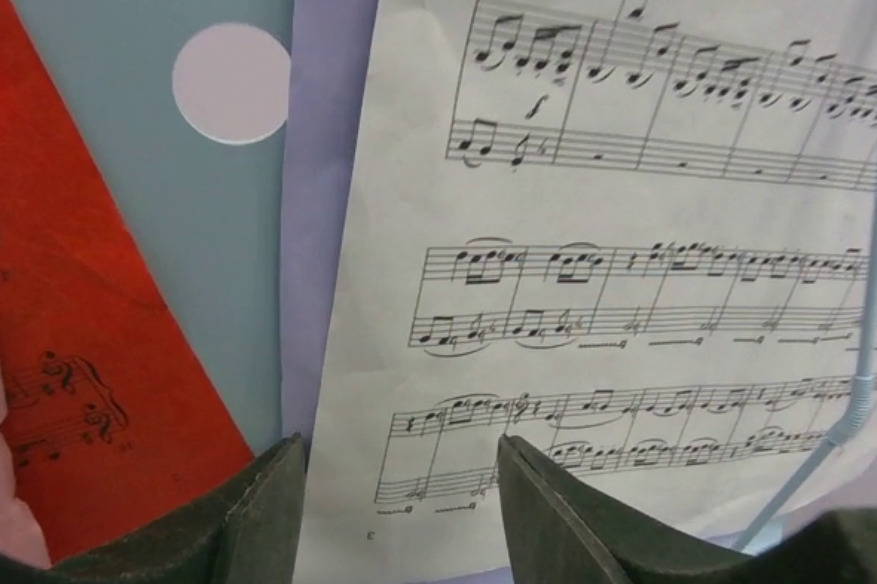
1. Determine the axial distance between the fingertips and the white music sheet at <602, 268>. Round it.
0.02 m
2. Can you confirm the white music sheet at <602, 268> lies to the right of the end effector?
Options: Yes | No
Yes
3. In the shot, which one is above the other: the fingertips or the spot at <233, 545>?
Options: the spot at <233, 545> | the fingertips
the fingertips
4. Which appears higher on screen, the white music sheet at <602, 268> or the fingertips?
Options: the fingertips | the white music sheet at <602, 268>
the white music sheet at <602, 268>
